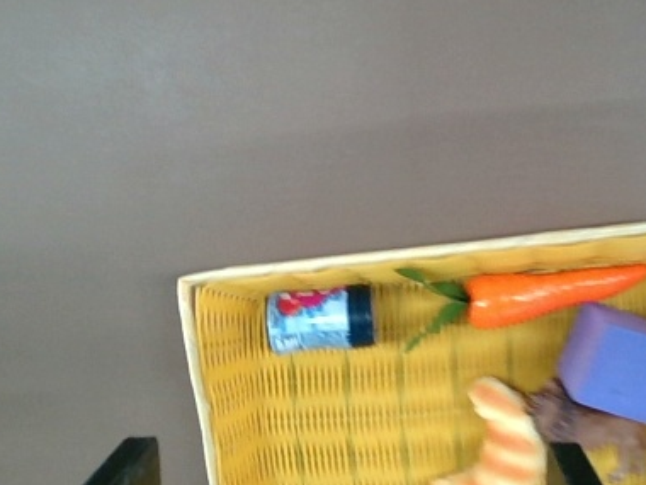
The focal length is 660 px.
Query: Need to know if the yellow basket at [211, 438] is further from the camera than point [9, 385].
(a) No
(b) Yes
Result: a
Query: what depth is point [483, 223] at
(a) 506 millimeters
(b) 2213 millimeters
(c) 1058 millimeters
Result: a
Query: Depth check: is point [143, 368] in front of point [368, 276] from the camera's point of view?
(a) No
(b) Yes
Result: a
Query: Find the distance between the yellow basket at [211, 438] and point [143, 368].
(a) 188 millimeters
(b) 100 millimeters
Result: b
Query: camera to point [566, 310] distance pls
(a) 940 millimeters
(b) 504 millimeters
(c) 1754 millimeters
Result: b
